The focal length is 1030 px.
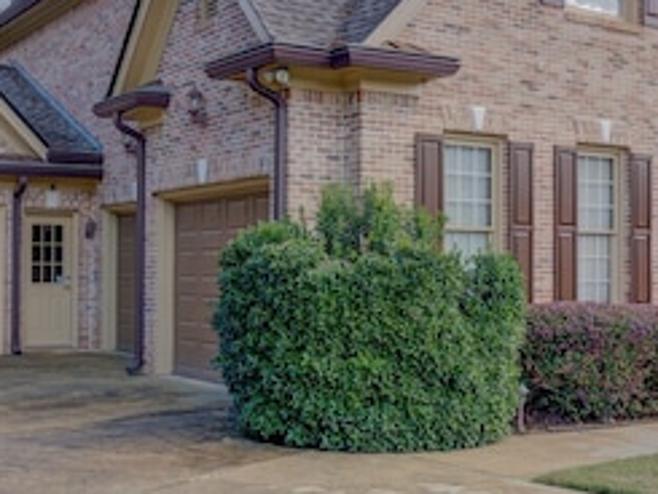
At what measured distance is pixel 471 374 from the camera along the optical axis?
835 cm

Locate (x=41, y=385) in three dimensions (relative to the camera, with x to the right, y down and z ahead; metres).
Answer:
(-3.23, 1.54, 11.66)

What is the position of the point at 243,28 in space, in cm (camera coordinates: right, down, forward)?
(-93, -238, 1104)

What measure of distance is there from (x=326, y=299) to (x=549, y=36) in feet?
17.3

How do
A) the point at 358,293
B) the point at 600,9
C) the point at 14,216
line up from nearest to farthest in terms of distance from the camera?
the point at 358,293
the point at 600,9
the point at 14,216

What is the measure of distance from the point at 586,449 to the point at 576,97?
501cm

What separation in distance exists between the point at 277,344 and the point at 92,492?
2074 millimetres

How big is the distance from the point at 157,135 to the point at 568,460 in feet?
23.4

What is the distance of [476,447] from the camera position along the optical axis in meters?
8.33

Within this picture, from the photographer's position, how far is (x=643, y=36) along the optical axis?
41.1 feet

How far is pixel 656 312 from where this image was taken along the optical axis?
10.2 m

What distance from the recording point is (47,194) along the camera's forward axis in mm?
15563

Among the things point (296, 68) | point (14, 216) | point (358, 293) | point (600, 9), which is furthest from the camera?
point (14, 216)

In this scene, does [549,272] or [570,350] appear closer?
[570,350]

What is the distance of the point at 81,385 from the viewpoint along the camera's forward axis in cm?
1168

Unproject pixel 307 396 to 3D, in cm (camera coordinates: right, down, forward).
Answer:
(-17, 115, 803)

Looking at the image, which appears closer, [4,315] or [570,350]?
[570,350]

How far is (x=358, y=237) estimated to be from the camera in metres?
8.58

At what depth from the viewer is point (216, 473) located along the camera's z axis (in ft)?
23.3

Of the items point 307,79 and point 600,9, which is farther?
point 600,9

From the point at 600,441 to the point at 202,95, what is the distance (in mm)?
5958

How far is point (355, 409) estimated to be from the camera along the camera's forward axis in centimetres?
800

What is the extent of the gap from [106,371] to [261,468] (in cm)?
622
